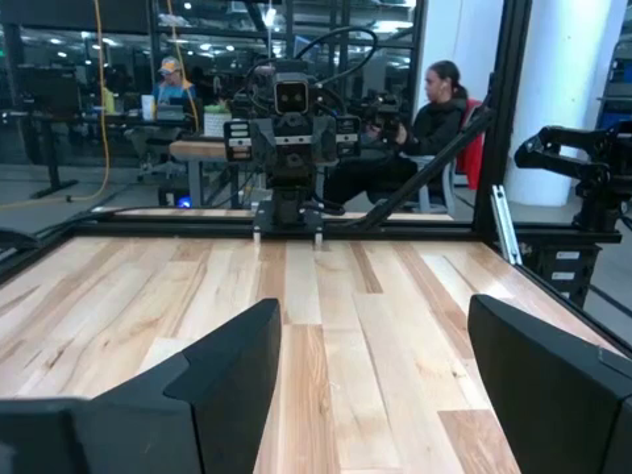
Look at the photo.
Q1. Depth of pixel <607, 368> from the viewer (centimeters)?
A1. roughly 6.3 cm

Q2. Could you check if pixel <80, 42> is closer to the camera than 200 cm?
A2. no

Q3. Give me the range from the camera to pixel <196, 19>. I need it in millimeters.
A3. roughly 3631 mm

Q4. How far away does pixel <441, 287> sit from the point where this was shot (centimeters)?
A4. roughly 58.8 cm

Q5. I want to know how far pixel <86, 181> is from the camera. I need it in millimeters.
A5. roughly 3966 mm

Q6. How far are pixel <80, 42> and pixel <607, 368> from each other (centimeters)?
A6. roughly 437.2 cm

